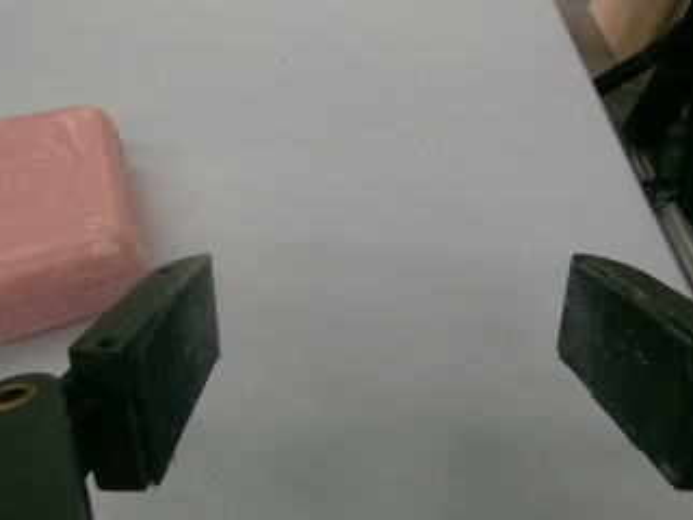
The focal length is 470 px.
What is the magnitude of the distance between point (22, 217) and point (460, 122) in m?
0.163

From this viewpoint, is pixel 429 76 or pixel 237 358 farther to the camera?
pixel 429 76

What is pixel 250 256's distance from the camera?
0.506 feet

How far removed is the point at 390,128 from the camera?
0.199m

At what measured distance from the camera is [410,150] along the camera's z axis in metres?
0.190

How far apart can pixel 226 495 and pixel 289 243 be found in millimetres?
78

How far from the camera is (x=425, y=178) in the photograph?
17.9cm

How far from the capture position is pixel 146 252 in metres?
0.137

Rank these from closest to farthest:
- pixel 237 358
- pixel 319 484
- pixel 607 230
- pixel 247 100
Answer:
pixel 319 484
pixel 237 358
pixel 607 230
pixel 247 100

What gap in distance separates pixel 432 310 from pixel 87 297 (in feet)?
0.322

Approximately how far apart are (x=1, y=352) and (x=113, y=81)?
143mm

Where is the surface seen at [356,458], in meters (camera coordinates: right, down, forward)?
(0.002, 0.048, 0.115)

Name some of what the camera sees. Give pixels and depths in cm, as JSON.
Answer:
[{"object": "soap", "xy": [29, 222], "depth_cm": 12.7}]

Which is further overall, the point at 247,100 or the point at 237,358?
the point at 247,100

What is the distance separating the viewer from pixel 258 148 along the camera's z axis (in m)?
0.190

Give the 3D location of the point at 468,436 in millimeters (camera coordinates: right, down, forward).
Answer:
(31, 45, 118)

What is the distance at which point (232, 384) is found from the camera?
126mm

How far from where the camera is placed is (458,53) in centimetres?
24.0
